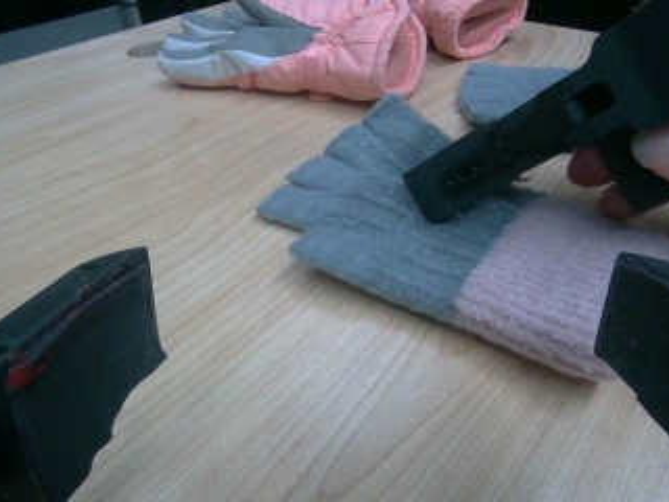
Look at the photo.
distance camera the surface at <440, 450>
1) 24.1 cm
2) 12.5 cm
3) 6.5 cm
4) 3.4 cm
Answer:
2
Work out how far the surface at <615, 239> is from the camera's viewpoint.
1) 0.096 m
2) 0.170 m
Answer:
2
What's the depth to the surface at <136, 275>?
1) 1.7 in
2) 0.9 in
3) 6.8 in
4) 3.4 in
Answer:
4
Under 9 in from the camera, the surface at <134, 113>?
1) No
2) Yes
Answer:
1
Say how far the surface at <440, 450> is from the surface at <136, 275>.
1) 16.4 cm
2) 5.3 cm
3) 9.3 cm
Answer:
3
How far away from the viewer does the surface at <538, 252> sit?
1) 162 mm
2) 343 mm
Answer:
1
